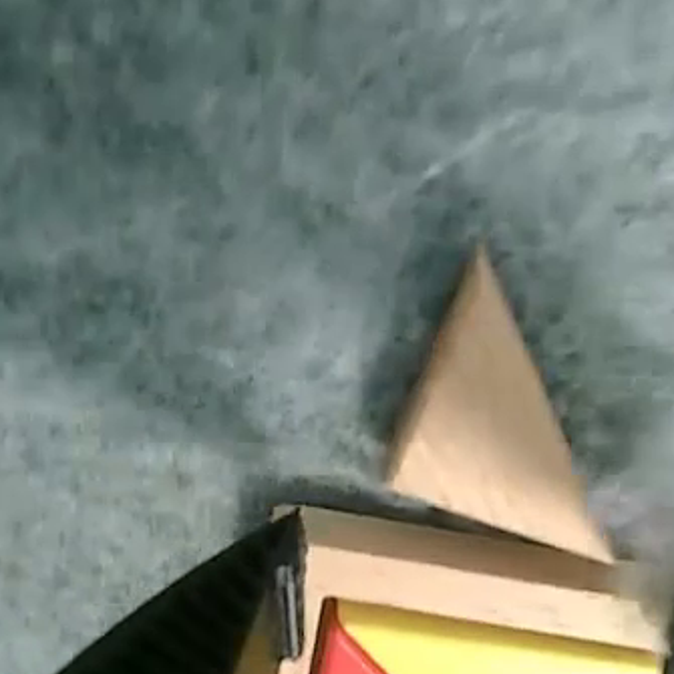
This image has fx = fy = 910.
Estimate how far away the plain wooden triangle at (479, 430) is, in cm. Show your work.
True size ≈ 2.5 cm
Edge pixels: (387, 469), (547, 403)
Size in pixels = √((547 − 387)² + (469 − 403)²) = 173 px
Depth = focal length × true size ÷ size in pixels = 910 × 2.5 ÷ 173 = 13.2 cm
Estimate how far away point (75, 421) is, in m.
0.137
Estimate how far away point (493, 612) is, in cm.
14.3
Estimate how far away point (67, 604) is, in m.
0.153
